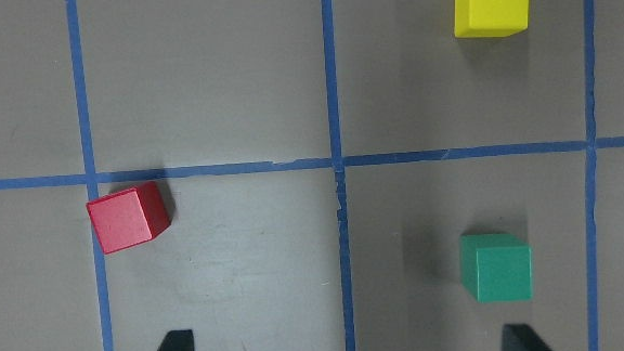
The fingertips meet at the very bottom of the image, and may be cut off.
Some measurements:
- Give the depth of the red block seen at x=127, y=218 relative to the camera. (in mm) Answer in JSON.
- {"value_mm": 439}
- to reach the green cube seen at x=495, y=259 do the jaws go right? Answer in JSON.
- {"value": true}
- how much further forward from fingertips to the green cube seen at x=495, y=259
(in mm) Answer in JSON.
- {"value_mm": 274}
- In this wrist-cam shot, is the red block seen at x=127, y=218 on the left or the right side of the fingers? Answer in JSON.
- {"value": "left"}
